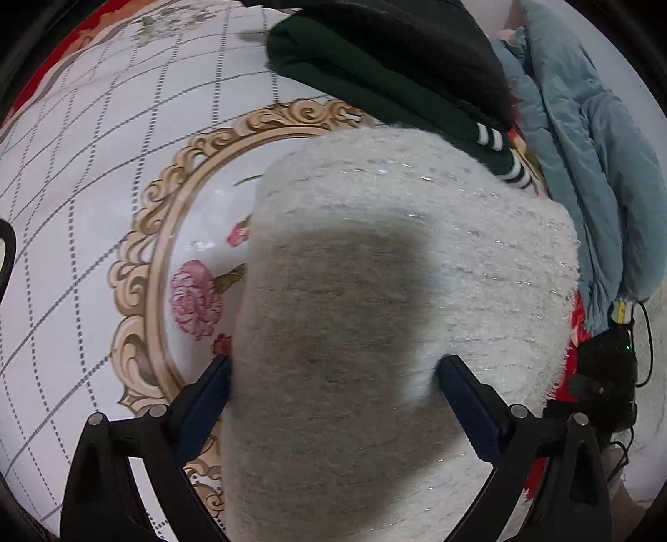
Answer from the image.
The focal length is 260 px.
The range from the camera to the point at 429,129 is 0.209 m.
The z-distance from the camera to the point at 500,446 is 0.053 m.
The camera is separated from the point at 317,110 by 0.189 m.
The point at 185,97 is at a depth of 0.142 m.
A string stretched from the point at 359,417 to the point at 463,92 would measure 0.289 m.
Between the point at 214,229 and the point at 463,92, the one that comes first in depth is the point at 214,229.
